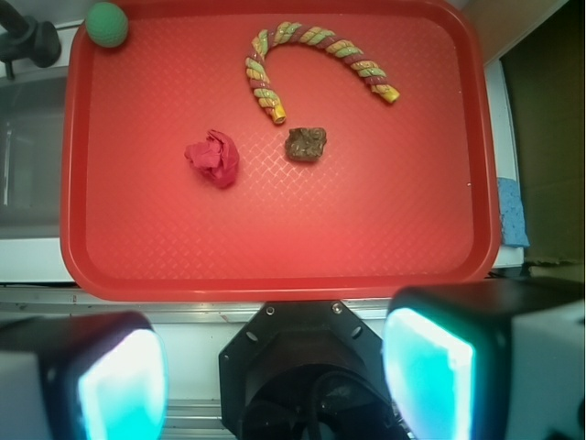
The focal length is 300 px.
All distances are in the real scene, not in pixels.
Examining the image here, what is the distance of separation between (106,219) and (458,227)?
13.01 inches

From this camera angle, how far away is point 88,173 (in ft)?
0.912

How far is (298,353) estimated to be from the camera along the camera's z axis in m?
0.211

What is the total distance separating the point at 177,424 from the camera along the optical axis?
0.270 m

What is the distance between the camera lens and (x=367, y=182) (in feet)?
0.919

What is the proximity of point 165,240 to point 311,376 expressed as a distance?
0.172 meters

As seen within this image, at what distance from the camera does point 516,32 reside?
0.769ft

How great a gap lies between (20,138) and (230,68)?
0.232m

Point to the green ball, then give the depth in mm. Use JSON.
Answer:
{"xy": [107, 24], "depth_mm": 262}

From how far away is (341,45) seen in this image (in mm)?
272

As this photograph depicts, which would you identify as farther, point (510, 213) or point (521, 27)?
point (510, 213)

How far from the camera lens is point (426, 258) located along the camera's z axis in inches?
10.94

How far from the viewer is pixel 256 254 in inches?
10.86

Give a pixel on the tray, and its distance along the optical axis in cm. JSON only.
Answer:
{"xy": [412, 247], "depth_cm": 27.8}

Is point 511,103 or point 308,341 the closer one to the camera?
point 308,341

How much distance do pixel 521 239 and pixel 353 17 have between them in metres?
0.275

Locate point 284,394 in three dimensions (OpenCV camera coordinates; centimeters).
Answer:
(0.4, 11.0, 19.1)

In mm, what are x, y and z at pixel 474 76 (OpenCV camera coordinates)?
(189, -142, 275)
